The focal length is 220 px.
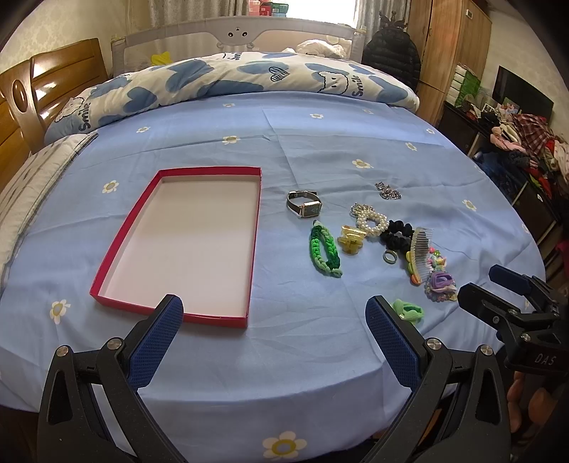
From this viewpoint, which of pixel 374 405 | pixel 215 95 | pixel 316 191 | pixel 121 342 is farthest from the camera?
pixel 215 95

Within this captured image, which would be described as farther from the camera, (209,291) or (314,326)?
(209,291)

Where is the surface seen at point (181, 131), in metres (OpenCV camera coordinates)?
(-0.273, -0.303, 0.553)

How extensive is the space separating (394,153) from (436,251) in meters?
0.368

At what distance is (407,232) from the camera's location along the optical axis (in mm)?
318

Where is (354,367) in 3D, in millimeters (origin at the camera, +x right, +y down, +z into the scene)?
(84, 139, 190)

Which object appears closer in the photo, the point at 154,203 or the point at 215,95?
the point at 154,203

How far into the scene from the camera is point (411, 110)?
97.9cm

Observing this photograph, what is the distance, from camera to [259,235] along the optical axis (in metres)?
0.321

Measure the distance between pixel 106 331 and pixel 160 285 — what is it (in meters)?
0.101

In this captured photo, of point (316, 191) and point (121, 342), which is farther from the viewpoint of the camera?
point (316, 191)

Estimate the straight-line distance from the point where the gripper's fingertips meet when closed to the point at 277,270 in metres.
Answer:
0.151

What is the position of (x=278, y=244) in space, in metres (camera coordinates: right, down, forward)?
(0.006, 0.014, 0.311)

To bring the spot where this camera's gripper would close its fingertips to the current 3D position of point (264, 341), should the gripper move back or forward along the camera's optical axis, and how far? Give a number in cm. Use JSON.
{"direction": "forward", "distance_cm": 8.5}

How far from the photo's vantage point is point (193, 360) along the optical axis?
0.192 m

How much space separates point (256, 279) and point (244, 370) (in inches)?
4.50

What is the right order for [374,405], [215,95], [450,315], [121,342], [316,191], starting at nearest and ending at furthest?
[121,342]
[374,405]
[450,315]
[316,191]
[215,95]

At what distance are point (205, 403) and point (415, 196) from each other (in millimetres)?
525

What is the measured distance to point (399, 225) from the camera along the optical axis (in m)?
0.324

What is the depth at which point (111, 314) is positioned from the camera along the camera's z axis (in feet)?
0.690

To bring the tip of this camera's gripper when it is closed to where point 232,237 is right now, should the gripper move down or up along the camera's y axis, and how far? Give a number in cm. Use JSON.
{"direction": "up", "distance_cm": 3.2}

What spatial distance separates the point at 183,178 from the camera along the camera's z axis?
405mm

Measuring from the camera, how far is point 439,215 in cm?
37.2

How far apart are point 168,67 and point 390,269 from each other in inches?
42.40

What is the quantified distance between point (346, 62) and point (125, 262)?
1.406m

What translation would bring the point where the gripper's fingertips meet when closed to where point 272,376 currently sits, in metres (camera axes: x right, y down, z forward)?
(-0.002, 0.106, 0.057)

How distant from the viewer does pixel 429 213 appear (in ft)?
1.222
